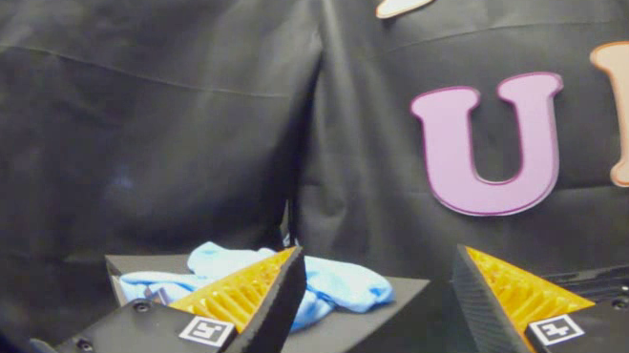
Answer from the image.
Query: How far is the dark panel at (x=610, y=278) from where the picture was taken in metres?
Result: Close to 0.347 m.
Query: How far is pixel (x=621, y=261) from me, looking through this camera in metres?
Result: 0.334 m or so.
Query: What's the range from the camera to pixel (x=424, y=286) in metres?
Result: Around 0.338 m.
